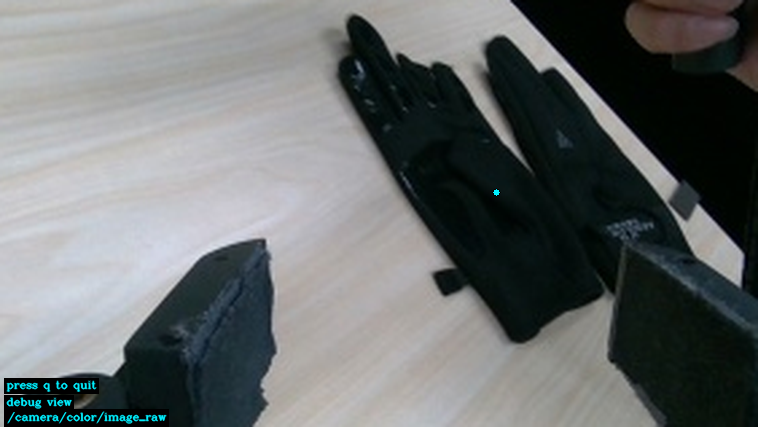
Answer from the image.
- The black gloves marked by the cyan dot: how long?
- 0.210 m.
